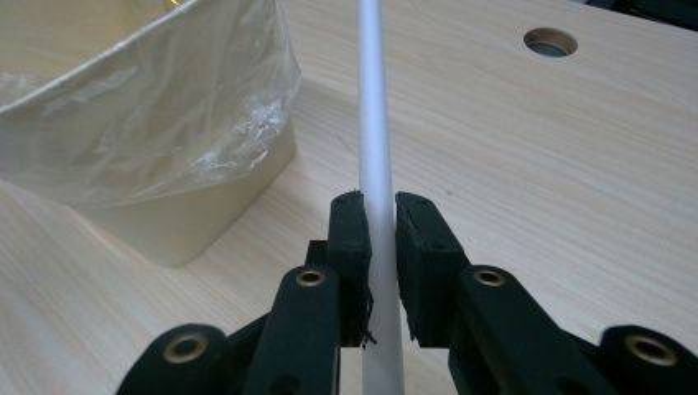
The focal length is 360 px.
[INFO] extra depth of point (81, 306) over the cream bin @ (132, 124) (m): 0.079
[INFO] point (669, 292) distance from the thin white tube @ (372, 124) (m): 0.219
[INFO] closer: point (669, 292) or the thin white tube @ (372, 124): thin white tube @ (372, 124)
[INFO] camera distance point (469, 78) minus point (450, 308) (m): 0.249
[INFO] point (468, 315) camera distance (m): 0.065
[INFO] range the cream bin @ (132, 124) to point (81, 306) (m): 0.151
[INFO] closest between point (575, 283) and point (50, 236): point (575, 283)
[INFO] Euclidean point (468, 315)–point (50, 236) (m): 0.306
